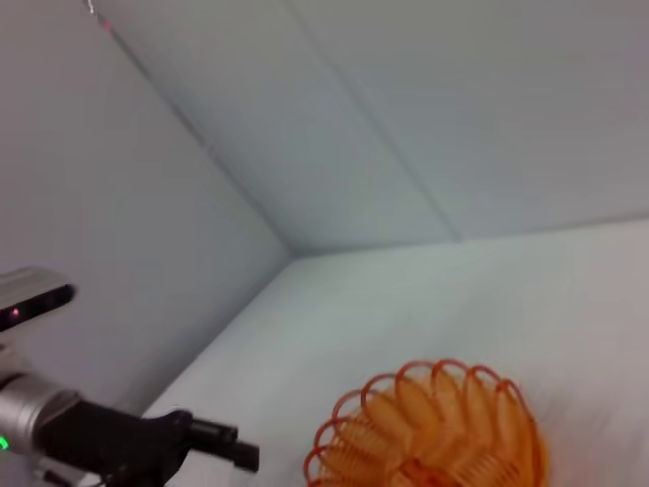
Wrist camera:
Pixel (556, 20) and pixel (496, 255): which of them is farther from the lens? Probably pixel (496, 255).
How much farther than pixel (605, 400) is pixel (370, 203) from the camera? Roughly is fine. by 0.37 meters
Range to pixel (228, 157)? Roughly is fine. Around 0.93 meters.
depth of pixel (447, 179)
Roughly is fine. Roughly 0.61 meters from the viewpoint.
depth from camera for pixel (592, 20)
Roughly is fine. Depth: 0.40 meters.
